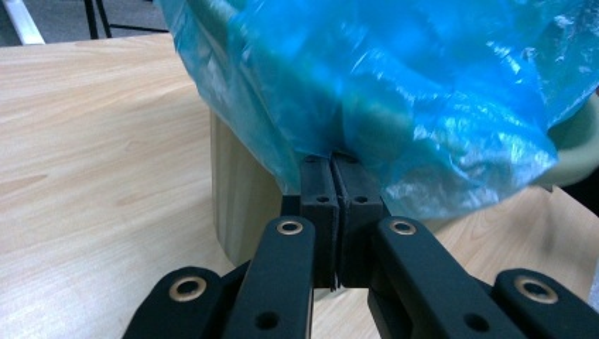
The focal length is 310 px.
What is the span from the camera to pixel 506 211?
396 millimetres

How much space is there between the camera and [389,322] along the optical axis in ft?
0.228

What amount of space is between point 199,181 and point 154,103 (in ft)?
0.394

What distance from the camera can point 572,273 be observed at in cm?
35.5

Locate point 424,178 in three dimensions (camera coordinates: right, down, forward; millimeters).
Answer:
(47, 3, 116)

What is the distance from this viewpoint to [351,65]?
0.378 ft

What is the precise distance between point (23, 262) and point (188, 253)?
10.8 centimetres

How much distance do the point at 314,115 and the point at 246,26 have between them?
0.112ft

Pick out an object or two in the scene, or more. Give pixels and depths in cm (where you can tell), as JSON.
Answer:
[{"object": "bag", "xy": [396, 85]}, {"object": "bin wall", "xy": [235, 191], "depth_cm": 18.2}]

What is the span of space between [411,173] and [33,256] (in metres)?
0.258

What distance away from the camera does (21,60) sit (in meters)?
0.331

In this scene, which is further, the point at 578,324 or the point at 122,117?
the point at 122,117

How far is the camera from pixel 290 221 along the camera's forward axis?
0.074m

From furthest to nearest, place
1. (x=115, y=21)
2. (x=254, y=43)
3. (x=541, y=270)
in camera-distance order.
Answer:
(x=115, y=21)
(x=541, y=270)
(x=254, y=43)

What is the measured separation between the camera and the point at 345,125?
0.327 ft

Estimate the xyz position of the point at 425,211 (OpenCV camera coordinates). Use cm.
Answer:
(4.6, 1.5, 11.2)

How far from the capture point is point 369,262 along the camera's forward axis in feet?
0.265
